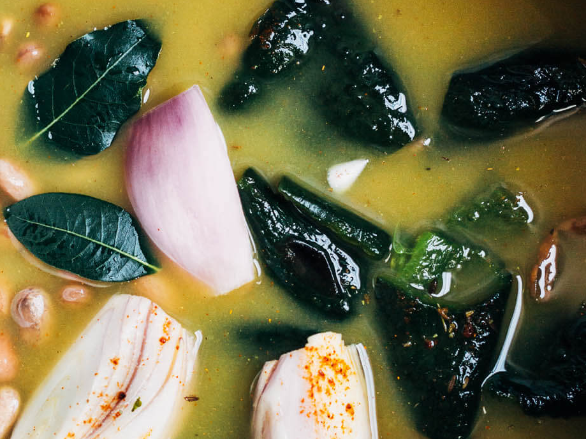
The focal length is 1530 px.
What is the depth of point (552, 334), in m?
0.335
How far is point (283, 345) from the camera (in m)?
0.334
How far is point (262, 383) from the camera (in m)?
0.331
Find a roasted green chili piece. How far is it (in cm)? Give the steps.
Pixel: (333, 57)
Opposite edges: (271, 6), (409, 140)
Apparent span = sqrt((409 - 271)^2 + (140 - 6)^2) = 192 px
Actual span: about 4.2 cm
Distance from the camera = focal length * actual span / apparent span = 1530 * 4.2 / 192 = 33.5 cm
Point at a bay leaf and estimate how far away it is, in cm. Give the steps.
Pixel: (80, 236)
Opposite edges: (6, 208), (157, 267)
Apparent span = sqrt((157 - 6)^2 + (267 - 208)^2) = 162 px
Actual span: about 3.5 cm
Distance from the camera = focal length * actual span / apparent span = 1530 * 3.5 / 162 = 33.1 cm
